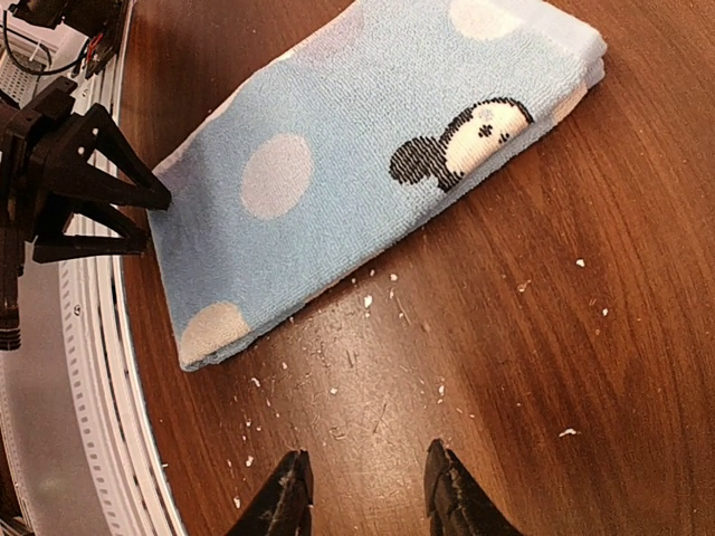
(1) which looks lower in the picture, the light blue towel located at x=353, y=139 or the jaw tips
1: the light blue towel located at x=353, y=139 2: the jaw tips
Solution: 2: the jaw tips
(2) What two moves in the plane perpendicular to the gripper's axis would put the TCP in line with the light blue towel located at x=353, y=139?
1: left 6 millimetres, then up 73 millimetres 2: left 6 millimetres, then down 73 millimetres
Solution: 1: left 6 millimetres, then up 73 millimetres
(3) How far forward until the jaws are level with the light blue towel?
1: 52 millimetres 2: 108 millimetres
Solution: 2: 108 millimetres
